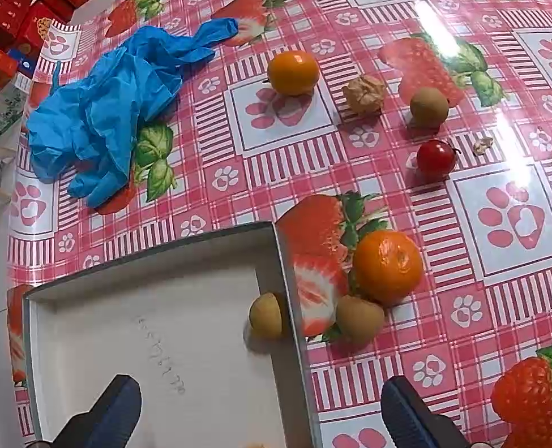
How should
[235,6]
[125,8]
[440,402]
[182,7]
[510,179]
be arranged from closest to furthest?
[440,402] < [510,179] < [235,6] < [182,7] < [125,8]

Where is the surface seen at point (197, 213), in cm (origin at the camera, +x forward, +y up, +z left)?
(23.8, 0.8, 5.4)

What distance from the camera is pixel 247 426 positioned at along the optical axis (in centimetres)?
18.1

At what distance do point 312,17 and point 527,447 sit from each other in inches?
14.00

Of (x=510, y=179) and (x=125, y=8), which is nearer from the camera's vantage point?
(x=510, y=179)

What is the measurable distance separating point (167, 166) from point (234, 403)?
0.584ft

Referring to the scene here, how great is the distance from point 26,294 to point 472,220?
1.040 ft

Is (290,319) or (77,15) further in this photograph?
(77,15)

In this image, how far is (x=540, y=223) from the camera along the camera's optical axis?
6.85 inches

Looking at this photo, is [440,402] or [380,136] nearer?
[440,402]

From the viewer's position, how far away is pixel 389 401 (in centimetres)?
9.2

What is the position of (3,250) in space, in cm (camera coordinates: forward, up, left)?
(110.7, -5.7, 110.7)

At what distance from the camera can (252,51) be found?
0.273 meters

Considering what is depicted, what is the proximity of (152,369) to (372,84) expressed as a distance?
234mm

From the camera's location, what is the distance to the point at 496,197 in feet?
0.613

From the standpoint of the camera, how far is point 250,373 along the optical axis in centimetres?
19.1

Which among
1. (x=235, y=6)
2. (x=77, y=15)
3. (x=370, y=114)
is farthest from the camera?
(x=77, y=15)

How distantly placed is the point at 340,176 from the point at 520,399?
0.177 meters

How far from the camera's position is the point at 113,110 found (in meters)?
0.243

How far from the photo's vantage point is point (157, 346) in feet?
0.691

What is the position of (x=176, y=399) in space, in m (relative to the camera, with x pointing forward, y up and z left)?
(0.196, -0.110, 0.064)

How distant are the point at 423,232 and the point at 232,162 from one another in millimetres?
135

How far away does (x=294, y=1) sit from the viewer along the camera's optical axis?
28.3cm
